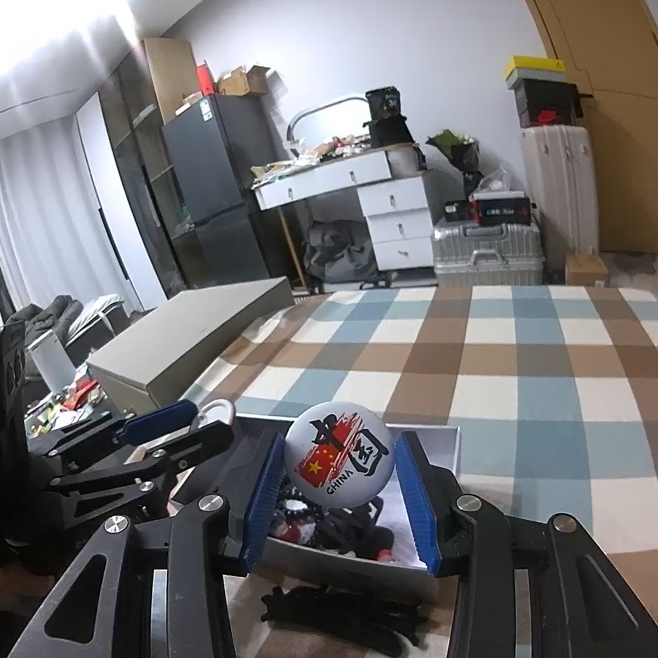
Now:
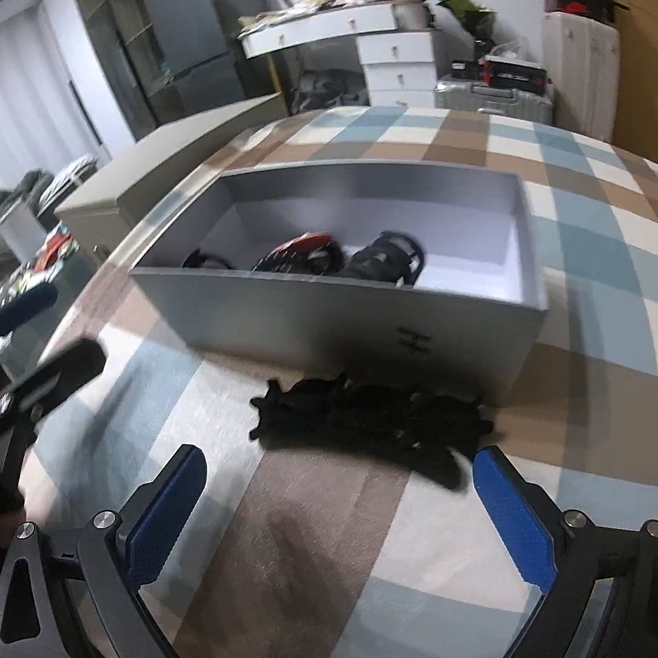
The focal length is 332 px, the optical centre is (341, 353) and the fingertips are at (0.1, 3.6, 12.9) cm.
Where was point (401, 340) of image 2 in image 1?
[357, 576]
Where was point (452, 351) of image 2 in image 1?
[390, 583]
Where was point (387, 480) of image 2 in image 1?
[351, 654]
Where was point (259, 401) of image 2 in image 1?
[267, 598]
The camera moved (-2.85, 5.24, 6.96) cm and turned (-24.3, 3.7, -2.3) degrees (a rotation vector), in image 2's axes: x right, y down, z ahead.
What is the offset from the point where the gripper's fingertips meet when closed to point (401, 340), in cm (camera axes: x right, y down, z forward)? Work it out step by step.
In image 1: (357, 576)
Lens distortion: noticeable, but triangulation still works here
Without the rotation = (357, 576) rotated by (24.3, -3.7, 2.3) degrees = (329, 409)
Parallax in x = 329 - 401 = -72 px
Pixels from centre = 329 - 341 = -12 px
Depth = (focal length × move right - pixels from centre × move ahead) / parallax = (332 × (-2.85) - (-12) × 6.96) / (-72) = (-946.2 - (-83.52)) / (-72) = -862.68 / (-72) = 12.0 cm
Right of the camera = (x - centre x) × depth / focal length = (401 - 341) × 12.0 / 332 = 2.2 cm
Down from the camera = (y - centre y) × depth / focal length = (340 - 353) × 12.0 / 332 = -0.5 cm
From the fingertips = (right, down, depth) - fingertips = (2.2, -0.5, 12.0) - (0.1, 3.6, 12.9) = (2.1, -4.1, -0.9) cm
Between the fingers? no
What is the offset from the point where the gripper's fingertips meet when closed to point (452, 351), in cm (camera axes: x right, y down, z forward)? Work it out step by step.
In image 1: (390, 583)
Lens distortion: noticeable, but triangulation still works here
Without the rotation = (390, 583) rotated by (24.3, -3.7, 2.3) degrees = (357, 414)
Parallax in x = 357 - 452 = -95 px
Pixels from centre = 357 - 341 = 16 px
Depth = (focal length × move right - pixels from centre × move ahead) / parallax = (332 × (-2.85) - 16 × 6.96) / (-95) = (-946.2 - 111.36) / (-95) = -1057.56 / (-95) = 11.1 cm
Right of the camera ≈ 3.9 cm
Down from the camera ≈ -0.1 cm
From the fingertips = (right, down, depth) - fingertips = (3.9, -0.1, 11.1) - (0.1, 3.6, 12.9) = (3.8, -3.7, -1.8) cm
Between the fingers? no
